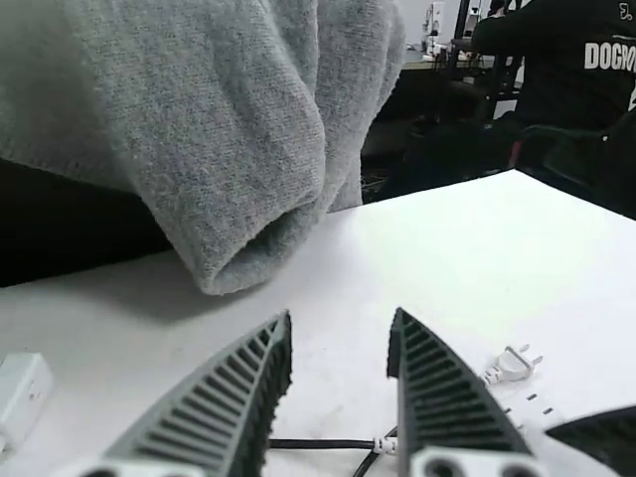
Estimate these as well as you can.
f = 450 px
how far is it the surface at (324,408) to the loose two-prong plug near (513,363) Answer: 13.4 cm
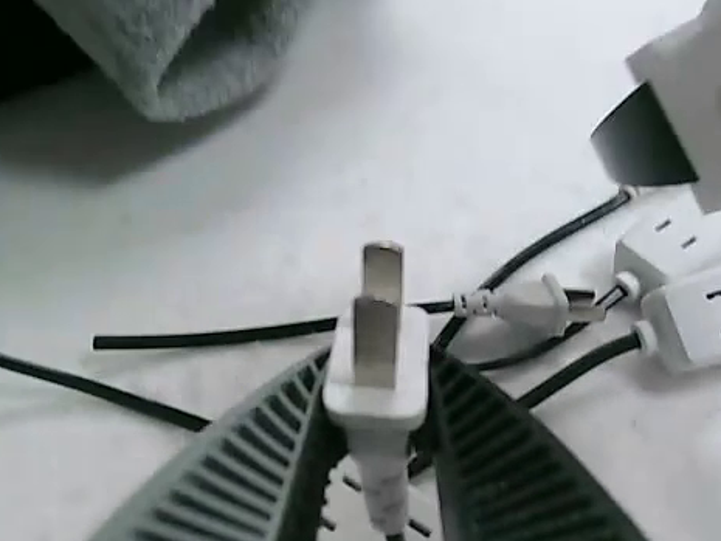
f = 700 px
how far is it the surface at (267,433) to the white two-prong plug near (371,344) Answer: 2.0 cm
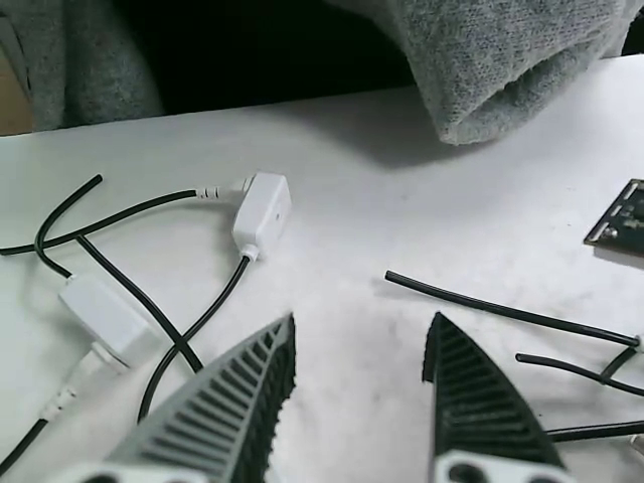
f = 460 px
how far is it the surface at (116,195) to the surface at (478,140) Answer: 24.1 cm
